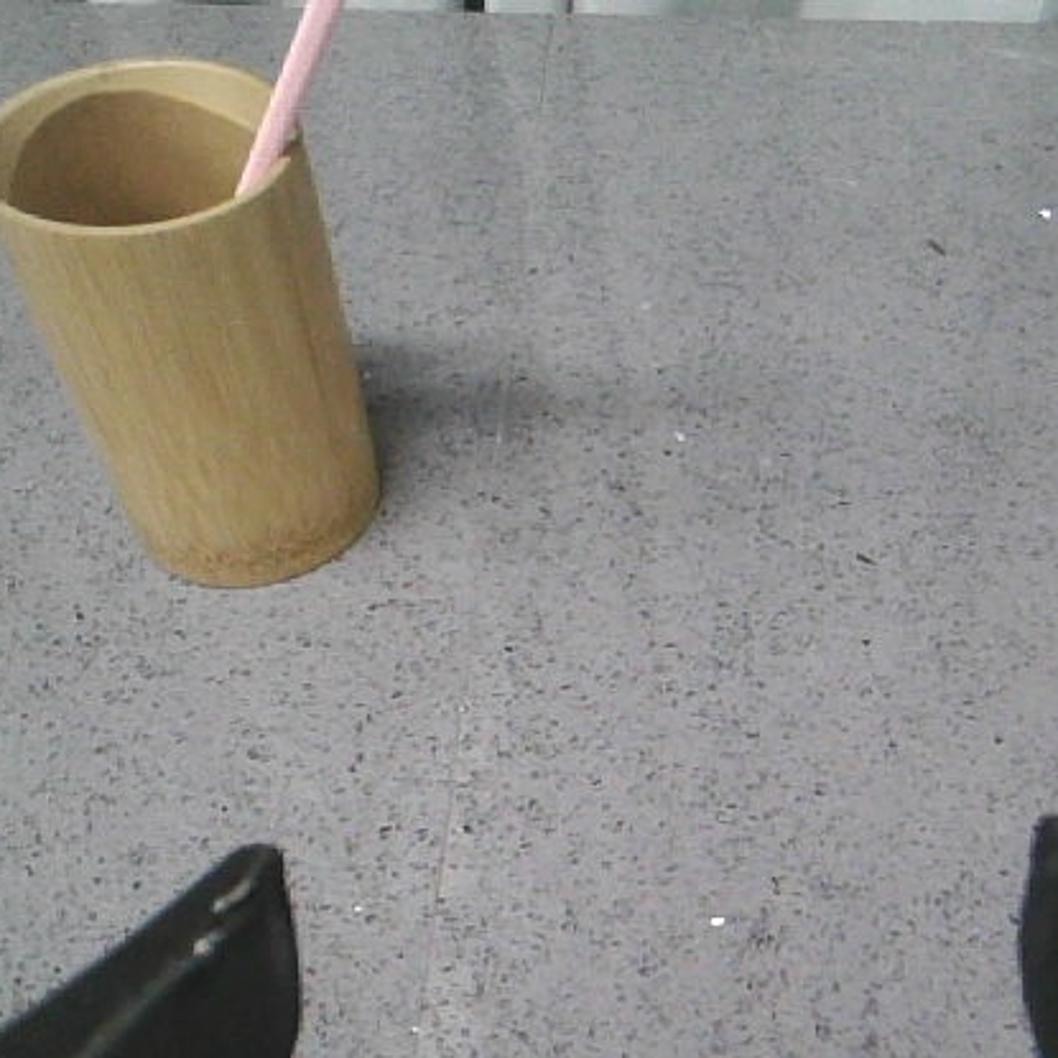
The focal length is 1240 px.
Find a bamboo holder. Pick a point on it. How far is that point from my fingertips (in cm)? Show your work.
Where the fingertips would meet: pixel (673, 923), depth ≈ 11.7 cm
Bamboo holder: pixel (184, 304), depth ≈ 30.4 cm
Ahead = object depth - fingertip depth = 30.4 - 11.7 = 18.7 cm
Right of the fingertips ≈ -11.7 cm
Down from the fingertips ≈ -10.0 cm
Total distance = √(ahead² + right² + down²) = √(18.7² + (-11.7)² + (-10.0)²) = 24.2 cm
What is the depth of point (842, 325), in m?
0.471
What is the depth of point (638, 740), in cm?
34.9
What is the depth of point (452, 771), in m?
0.343
